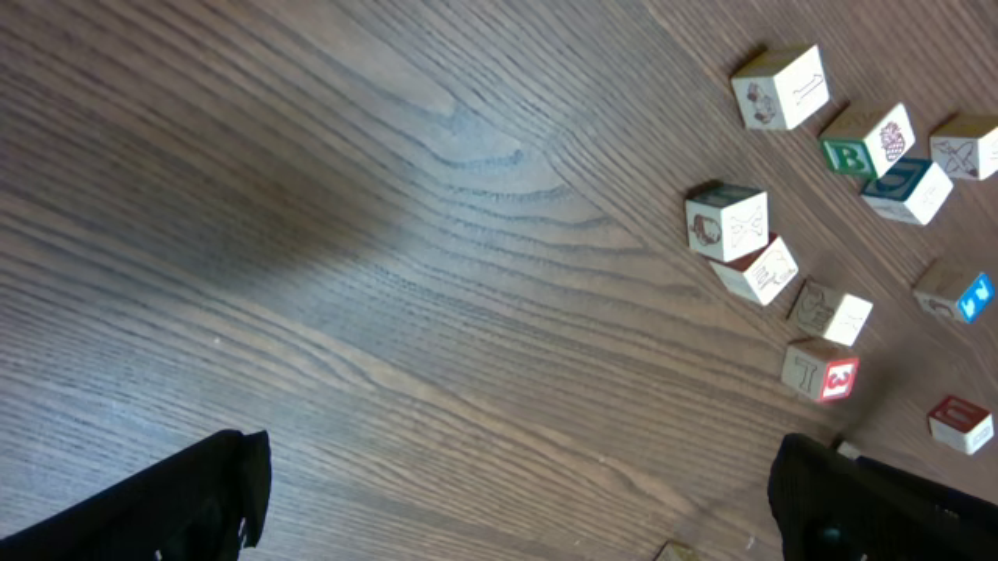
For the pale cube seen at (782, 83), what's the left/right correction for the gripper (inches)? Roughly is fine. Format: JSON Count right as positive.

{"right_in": 5}

